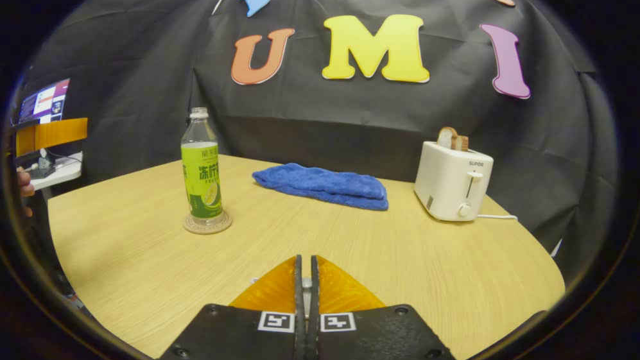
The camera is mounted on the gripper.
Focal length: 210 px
Q: If I drew a straight line from the coaster at 208,224 to the bottle at 201,172, how long would it be? (Unit: cm) Just the number.
A: 10.5
Q: If I drew a straight line from point 229,122 to the towel at 324,185, how long would it be? (Unit: cm) Just the number.
A: 58.7
Q: If I drew a straight line from point 205,56 to point 330,224, how long would it be? (Unit: cm) Just the number.
A: 104.8
Q: If I drew a straight line from point 162,272 to point 206,253, how long would it be? (Unit: cm) Just the number.
A: 7.9
Q: If I drew a straight line from point 143,166 to point 282,38, how long would it be? (Unit: cm) Just the number.
A: 88.0
Q: i need the depth for the coaster at 208,224
(Unit: cm) Just the number.
A: 30.8
Q: Camera-to-point 162,272 range? (Unit: cm) Just the number.
A: 17.5
Q: How much larger is the depth of the towel at 324,185 than that of the bottle at 201,172? (Unit: cm) Just the number.
A: 22.0
